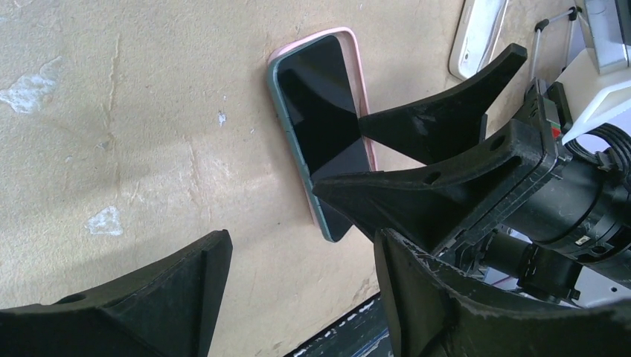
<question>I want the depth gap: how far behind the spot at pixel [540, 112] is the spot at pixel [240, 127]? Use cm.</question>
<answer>about 6.4 centimetres</answer>
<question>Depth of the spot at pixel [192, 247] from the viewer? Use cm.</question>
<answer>about 11.4 centimetres</answer>
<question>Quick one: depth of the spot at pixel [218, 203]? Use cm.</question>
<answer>about 20.9 centimetres</answer>
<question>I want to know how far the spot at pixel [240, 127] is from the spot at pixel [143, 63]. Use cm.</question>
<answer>about 6.4 centimetres</answer>
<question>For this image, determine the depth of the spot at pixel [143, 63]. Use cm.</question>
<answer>about 16.0 centimetres</answer>
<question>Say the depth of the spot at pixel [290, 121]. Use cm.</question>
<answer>about 21.4 centimetres</answer>
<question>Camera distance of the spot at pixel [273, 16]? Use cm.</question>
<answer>about 19.8 centimetres</answer>
